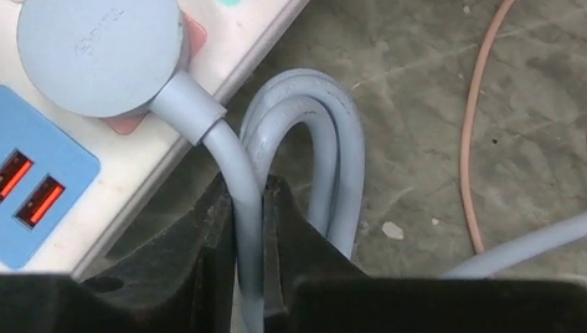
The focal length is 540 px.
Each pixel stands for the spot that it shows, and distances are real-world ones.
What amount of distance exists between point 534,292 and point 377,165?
0.159 meters

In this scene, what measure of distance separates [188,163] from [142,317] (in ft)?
0.487

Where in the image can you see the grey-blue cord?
(220, 132)

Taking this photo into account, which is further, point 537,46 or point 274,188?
point 537,46

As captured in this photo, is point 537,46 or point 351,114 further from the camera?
point 537,46

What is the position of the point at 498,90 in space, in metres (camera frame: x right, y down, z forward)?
(0.073, -0.027, 0.192)

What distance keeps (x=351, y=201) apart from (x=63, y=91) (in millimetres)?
81

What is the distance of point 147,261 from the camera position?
0.280ft

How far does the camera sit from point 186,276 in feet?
0.261

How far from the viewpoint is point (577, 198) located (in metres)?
0.200

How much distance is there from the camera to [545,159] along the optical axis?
0.646 feet

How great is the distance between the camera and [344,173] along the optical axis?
15.4cm

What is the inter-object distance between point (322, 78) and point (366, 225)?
0.067 metres

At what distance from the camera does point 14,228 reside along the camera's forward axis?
5.10 inches

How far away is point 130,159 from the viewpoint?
5.22 inches

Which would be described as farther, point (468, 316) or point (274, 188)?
point (274, 188)

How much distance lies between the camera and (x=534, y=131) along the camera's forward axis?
0.195 metres

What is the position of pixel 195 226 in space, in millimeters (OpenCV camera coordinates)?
(-19, 11, 102)

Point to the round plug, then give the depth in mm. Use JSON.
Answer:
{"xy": [98, 35], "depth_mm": 114}
